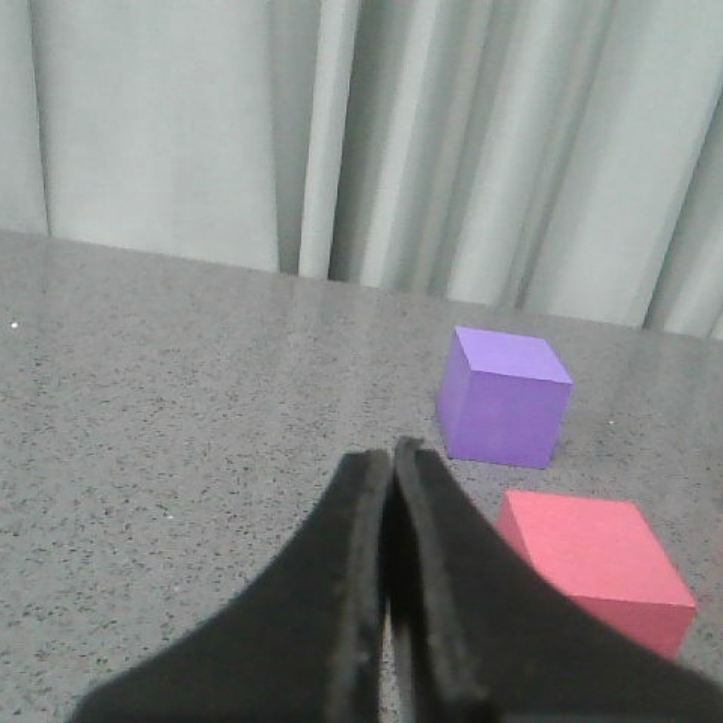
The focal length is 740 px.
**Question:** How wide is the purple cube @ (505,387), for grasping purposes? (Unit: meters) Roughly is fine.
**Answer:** The purple cube @ (505,387): about 0.08 meters.

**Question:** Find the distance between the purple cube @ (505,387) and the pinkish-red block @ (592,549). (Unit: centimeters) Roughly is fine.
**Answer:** That's roughly 14 centimeters.

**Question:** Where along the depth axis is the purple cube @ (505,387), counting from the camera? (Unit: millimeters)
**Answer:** It's roughly 418 millimeters from the lens.

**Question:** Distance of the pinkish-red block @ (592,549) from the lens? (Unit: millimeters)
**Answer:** It's 287 millimeters away.

